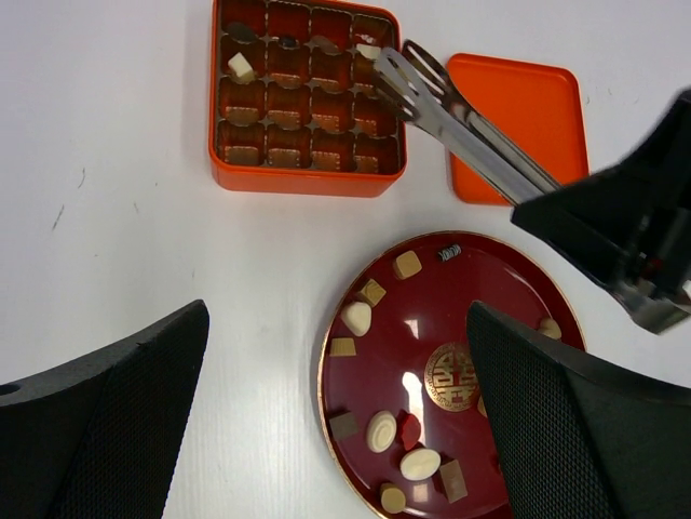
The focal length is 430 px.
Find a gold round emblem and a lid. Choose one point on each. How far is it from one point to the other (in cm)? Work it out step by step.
Gold round emblem: at (449, 370), depth ≈ 44.0 cm
Lid: at (531, 102), depth ≈ 52.8 cm
Difference across the image ≈ 33.7 cm
Depth difference = 52.8 − 44.0 = 8.8 cm
Distance = √(difference across the image² + depth difference²) = √(33.7² + 8.8²) = 34.8 cm
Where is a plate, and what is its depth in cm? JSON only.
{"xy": [394, 373], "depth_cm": 42.5}
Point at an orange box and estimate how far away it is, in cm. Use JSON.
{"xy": [303, 129], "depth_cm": 41.0}
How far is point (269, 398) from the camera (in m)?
0.395
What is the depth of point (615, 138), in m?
0.555
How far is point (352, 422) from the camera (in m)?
0.390
